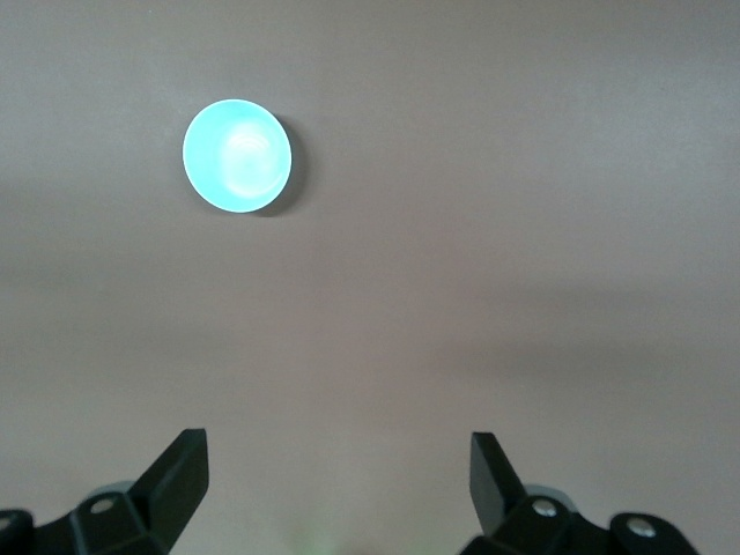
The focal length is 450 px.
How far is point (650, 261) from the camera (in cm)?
53.1
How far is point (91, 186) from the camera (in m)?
0.539
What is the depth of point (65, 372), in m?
0.594
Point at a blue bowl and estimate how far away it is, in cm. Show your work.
Pixel: (235, 145)
Edge pixels: (237, 100), (237, 212)
Apparent span = 212 - 100 = 112 px
Real span ≈ 12.1 cm
Distance = focal length * real span / apparent span = 450 * 12.1 / 112 = 48.6 cm
